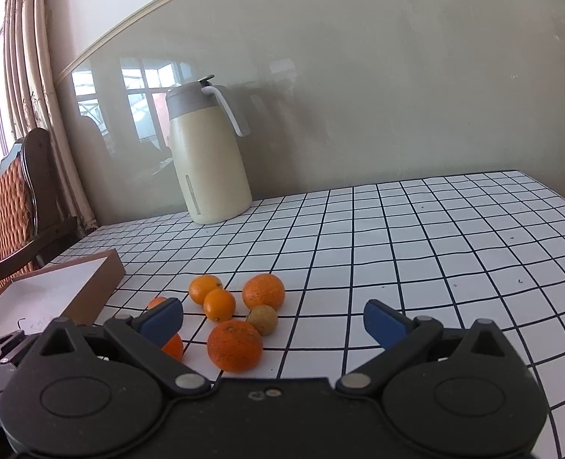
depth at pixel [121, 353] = 69 millimetres
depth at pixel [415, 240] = 308 millimetres
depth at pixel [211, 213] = 512 millimetres
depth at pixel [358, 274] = 279 millimetres
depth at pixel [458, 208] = 350 millimetres
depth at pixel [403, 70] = 446 millimetres
